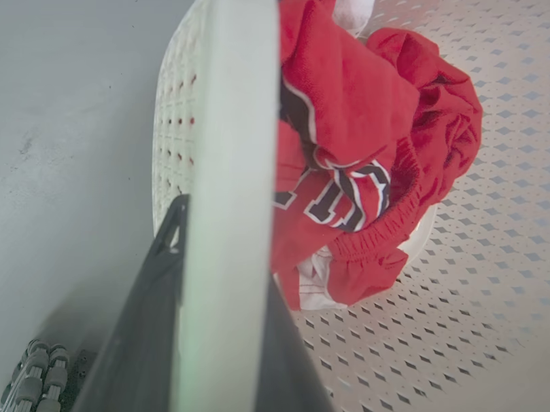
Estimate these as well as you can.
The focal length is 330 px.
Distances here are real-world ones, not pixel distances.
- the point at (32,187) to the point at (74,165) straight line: 5 cm
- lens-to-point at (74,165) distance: 32 cm
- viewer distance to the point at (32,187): 32 cm
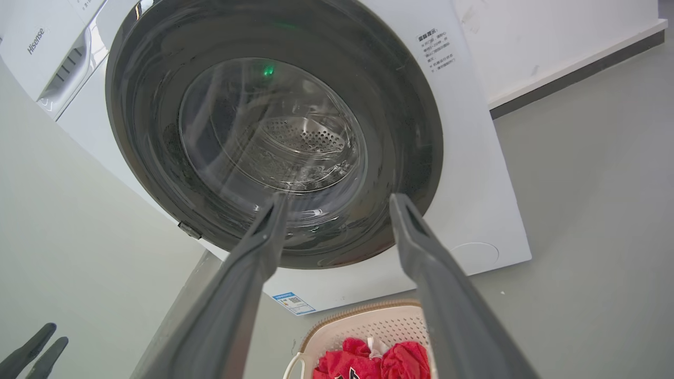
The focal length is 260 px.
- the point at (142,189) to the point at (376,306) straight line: 51 cm
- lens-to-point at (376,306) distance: 50 cm
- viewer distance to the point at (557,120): 76 cm
